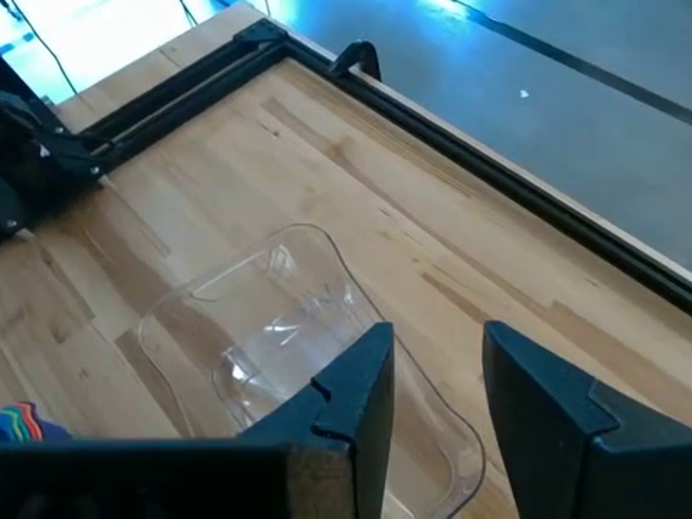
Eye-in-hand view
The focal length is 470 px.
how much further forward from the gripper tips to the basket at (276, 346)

Estimated 305 mm.

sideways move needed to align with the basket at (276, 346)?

Best guess: 133 mm left.

